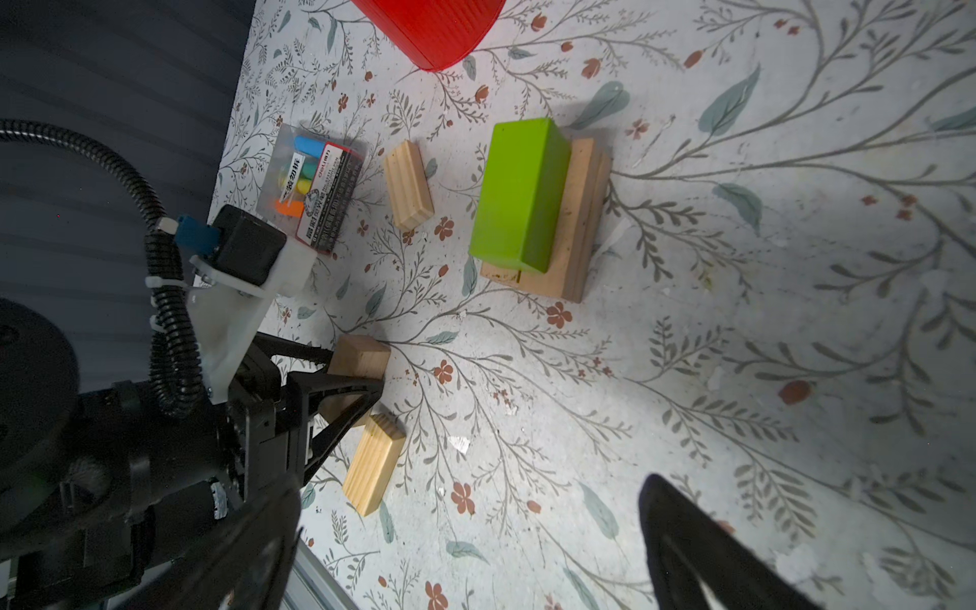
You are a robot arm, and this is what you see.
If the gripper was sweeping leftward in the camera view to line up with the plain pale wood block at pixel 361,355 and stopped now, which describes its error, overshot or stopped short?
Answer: stopped short
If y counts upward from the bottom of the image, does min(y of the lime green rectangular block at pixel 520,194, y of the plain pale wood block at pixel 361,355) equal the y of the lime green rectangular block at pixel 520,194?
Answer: no
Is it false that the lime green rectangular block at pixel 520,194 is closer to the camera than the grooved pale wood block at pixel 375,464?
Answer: no
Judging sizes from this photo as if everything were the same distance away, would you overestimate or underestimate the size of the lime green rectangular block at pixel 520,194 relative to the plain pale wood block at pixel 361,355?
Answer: overestimate
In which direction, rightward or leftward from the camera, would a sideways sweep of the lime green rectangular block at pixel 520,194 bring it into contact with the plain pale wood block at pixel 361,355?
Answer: leftward
